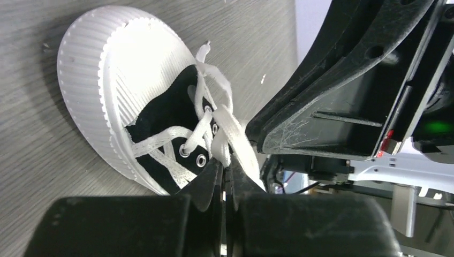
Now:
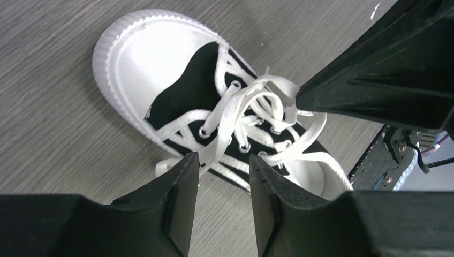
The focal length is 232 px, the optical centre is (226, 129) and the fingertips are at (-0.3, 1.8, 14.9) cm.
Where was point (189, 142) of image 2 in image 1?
[169, 160]
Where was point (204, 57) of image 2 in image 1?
[186, 76]
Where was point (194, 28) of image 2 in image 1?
[182, 46]
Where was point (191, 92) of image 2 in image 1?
[174, 108]
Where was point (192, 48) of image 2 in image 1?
[182, 65]
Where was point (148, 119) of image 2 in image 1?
[130, 128]
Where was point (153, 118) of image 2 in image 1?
[137, 127]
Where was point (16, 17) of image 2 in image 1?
out of view
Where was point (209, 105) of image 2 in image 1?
[186, 124]
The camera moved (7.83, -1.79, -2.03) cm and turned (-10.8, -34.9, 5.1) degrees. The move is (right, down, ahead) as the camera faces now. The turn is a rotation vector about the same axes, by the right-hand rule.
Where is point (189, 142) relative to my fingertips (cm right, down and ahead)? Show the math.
In image 1: (169, 160)
Lens distortion: small
Without the rotation = (169, 160) rotated by (10.8, 34.9, -5.1) degrees = (317, 114)
Parallax in x = 317 - 189 = 128 px
Pixels from centre = 317 - 226 = 91 px
Depth = (focal length * move right - pixels from centre * move ahead) / parallax = (232 * 7.83 - 91 * (-2.03)) / 128 = (1816.56 - (-184.73)) / 128 = 2001.29 / 128 = 15.6 cm
Right of the camera = (x - centre x) * depth / focal length = (189 - 226) * 15.6 / 232 = -2.5 cm
Down from the camera = (y - centre y) * depth / focal length = (142 - 129) * 15.6 / 232 = 0.9 cm
Offset = (right, down, depth) - fingertips = (-2.5, 0.9, 15.6) - (-0.3, 1.8, 14.9) = (-2.2, -0.9, 0.7) cm
Between the fingers? maybe
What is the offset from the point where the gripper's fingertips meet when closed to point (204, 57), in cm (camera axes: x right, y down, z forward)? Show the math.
In image 1: (186, 76)
Lens distortion: small
Without the rotation = (186, 76) rotated by (10.8, 34.9, -5.1) degrees = (329, 17)
Parallax in x = 329 - 204 = 125 px
Pixels from centre = 329 - 226 = 103 px
Depth = (focal length * move right - pixels from centre * move ahead) / parallax = (232 * 7.83 - 103 * (-2.03)) / 125 = (1816.56 - (-209.09)) / 125 = 2025.65 / 125 = 16.2 cm
Right of the camera = (x - centre x) * depth / focal length = (204 - 226) * 16.2 / 232 = -1.5 cm
Down from the camera = (y - centre y) * depth / focal length = (57 - 129) * 16.2 / 232 = -5.0 cm
Offset = (right, down, depth) - fingertips = (-1.5, -5.0, 16.2) - (-0.3, 1.8, 14.9) = (-1.2, -6.8, 1.3) cm
Between the fingers? no
